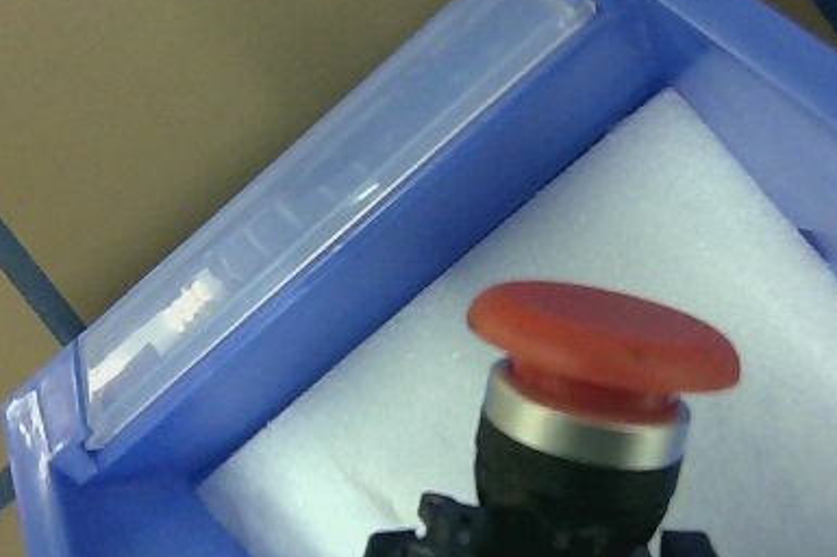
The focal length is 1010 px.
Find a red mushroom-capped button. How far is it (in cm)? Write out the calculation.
Location: (594, 353)
Opposite edges: (476, 332), (737, 375)
Span in pixels = √((737 - 476)² + (375 - 332)²) = 265 px
True span ≈ 3.9 cm
Depth = focal length × true span / span in pixels = 1010 × 3.9 / 265 = 14.9 cm
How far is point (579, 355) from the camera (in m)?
0.144
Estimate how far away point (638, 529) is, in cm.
14.6
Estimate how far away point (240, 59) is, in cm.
30.1
